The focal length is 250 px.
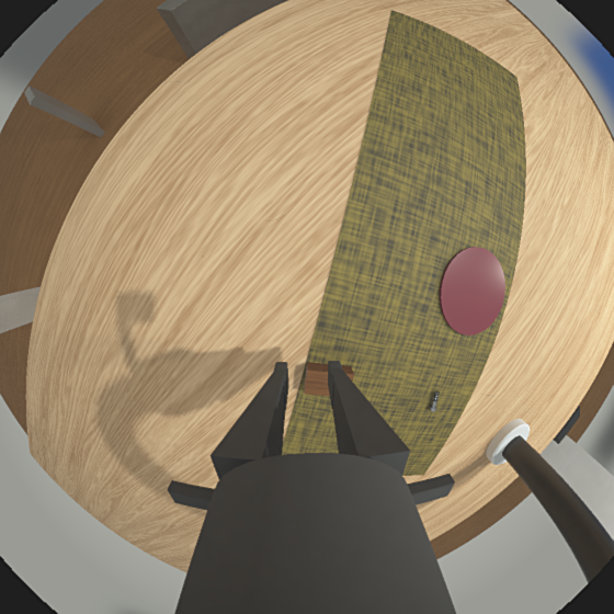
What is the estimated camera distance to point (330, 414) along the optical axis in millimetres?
255

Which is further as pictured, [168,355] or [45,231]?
[45,231]

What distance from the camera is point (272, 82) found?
181 mm

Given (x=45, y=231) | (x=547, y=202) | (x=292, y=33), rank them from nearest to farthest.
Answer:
(x=292, y=33), (x=547, y=202), (x=45, y=231)

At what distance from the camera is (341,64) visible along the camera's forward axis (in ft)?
0.576

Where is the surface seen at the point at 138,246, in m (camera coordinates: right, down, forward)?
(-0.180, -0.065, 0.215)

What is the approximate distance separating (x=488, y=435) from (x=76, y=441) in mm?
751

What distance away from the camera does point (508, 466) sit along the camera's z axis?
30.4 centimetres

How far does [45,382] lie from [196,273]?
41.7cm

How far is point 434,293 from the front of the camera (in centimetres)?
22.9

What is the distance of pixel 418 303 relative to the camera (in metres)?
0.231

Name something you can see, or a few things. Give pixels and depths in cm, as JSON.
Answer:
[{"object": "block", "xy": [320, 378], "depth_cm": 22.5}, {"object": "coaster", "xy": [472, 291], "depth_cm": 22.5}, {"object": "bolt", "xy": [434, 401], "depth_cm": 24.8}]

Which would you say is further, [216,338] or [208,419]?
[208,419]

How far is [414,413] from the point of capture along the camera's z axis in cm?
25.9

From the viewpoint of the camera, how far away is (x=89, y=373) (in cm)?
24.6

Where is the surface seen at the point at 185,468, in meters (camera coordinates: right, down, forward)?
(-0.179, 0.240, 0.278)

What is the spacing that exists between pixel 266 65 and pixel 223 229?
20.1 cm

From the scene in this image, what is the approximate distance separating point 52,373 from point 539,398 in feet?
2.791
